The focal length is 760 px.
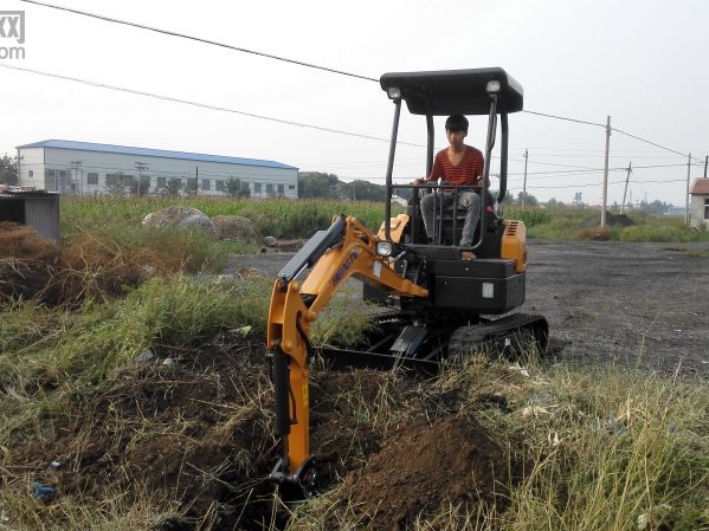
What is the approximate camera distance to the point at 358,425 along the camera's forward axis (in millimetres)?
4305

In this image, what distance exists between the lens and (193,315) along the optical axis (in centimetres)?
578

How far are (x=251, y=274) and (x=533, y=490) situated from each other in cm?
420

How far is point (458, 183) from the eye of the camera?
621 centimetres

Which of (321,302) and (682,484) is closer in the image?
(682,484)

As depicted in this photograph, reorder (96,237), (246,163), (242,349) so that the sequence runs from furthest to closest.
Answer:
(246,163)
(96,237)
(242,349)

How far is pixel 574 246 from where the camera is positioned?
29334 millimetres

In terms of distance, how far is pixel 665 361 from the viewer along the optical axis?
706 centimetres

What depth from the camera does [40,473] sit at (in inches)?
159

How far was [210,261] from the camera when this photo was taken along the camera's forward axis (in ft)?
42.2

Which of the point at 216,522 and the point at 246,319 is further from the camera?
the point at 246,319

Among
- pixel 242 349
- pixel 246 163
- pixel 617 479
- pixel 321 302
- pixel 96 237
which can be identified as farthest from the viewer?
pixel 246 163

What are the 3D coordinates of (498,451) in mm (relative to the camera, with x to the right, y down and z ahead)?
(728, 936, 3798)

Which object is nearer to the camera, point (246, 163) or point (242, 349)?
point (242, 349)

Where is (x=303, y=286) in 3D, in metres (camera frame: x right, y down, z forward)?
(-0.28, 0.12, 4.17)

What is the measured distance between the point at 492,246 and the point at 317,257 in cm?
241

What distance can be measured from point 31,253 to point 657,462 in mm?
7162

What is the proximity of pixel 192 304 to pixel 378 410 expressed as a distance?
6.81ft

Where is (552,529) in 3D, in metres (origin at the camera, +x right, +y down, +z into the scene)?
(0.84, 1.12, 3.18)

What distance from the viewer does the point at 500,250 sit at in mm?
6194

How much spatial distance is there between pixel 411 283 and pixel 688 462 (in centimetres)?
259

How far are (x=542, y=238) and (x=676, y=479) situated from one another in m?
33.9

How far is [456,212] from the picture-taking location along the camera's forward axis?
601cm
